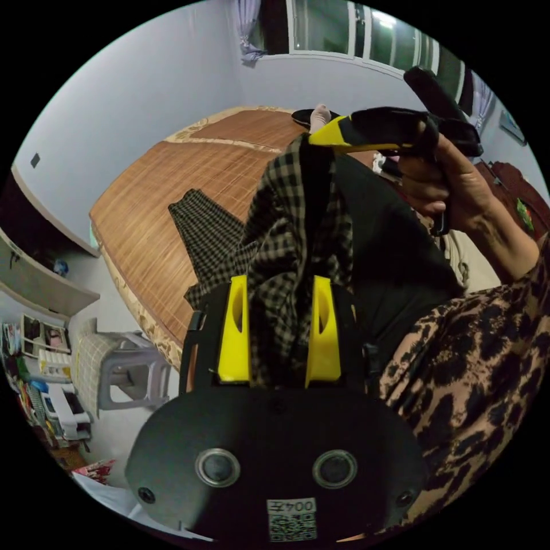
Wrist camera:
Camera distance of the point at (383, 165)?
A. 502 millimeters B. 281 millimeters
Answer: A
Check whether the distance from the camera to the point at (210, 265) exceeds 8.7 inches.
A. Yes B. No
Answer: A
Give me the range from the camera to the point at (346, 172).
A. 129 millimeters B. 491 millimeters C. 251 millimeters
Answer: B
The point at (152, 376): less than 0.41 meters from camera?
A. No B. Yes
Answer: A
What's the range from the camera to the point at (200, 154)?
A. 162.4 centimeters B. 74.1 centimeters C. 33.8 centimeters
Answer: B
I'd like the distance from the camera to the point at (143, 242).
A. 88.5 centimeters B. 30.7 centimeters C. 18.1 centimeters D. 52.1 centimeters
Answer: D
